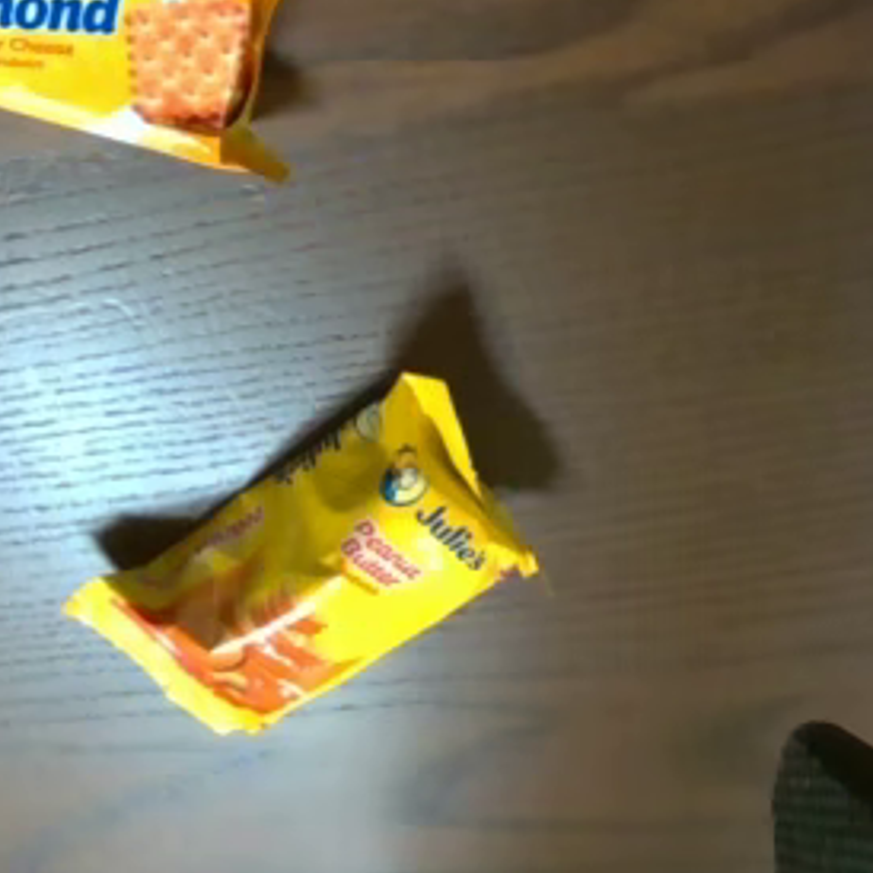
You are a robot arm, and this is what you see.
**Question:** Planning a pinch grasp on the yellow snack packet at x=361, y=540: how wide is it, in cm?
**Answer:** My estimate is 5.2 cm.

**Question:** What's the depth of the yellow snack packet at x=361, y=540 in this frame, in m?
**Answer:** The camera is 0.237 m from the yellow snack packet at x=361, y=540.

